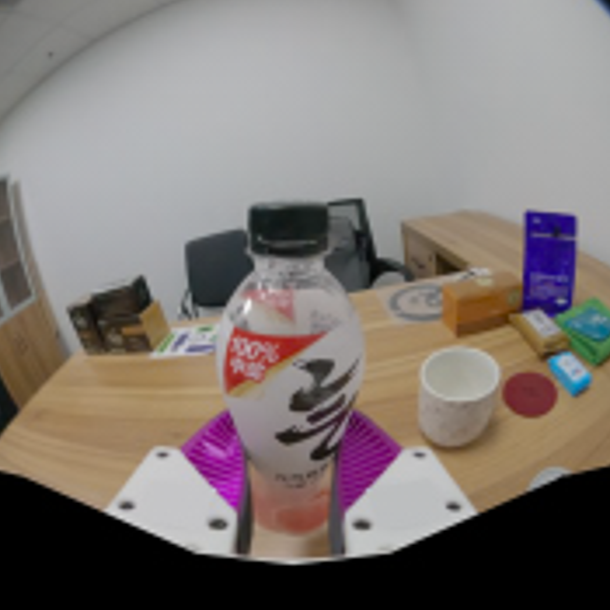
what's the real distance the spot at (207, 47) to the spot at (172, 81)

Around 0.31 metres

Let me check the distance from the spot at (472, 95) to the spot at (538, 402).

Around 1.39 metres

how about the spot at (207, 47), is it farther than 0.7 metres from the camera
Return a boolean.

True

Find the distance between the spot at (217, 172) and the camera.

Around 1.61 metres

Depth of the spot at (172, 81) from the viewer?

Around 1.36 metres

